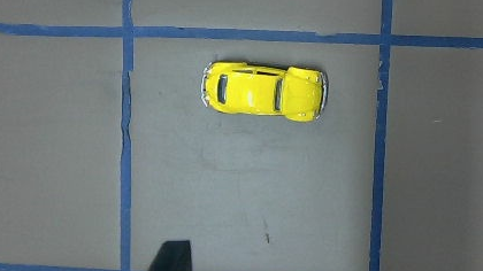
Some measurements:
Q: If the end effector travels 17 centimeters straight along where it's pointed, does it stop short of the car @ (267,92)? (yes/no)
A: Yes.
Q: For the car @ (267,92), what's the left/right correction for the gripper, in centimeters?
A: Looks like 5.1 centimeters left.
